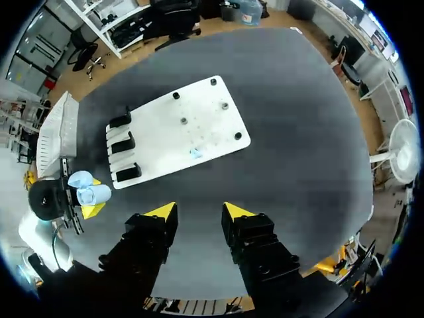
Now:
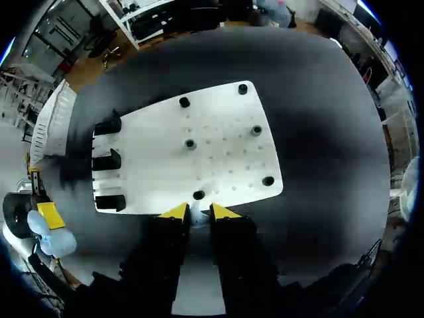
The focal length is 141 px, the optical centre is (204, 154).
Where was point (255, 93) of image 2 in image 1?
[222, 83]
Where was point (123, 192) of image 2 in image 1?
[139, 164]
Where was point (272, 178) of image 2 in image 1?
[240, 133]
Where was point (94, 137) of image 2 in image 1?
[107, 131]
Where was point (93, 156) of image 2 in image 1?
[110, 144]
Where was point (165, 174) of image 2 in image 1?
[169, 144]
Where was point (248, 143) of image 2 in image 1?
[221, 114]
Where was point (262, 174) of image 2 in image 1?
[233, 132]
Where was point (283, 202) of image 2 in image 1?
[254, 150]
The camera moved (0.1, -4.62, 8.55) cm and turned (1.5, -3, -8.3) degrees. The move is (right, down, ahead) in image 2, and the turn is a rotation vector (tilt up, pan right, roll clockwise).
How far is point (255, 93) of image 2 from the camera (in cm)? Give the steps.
In image 1: (222, 83)
Lens distortion: too large to triangulate
Depth ≈ 17.0 cm
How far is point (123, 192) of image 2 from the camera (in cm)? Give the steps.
In image 1: (139, 164)
Lens distortion: too large to triangulate
Depth ≈ 17.9 cm
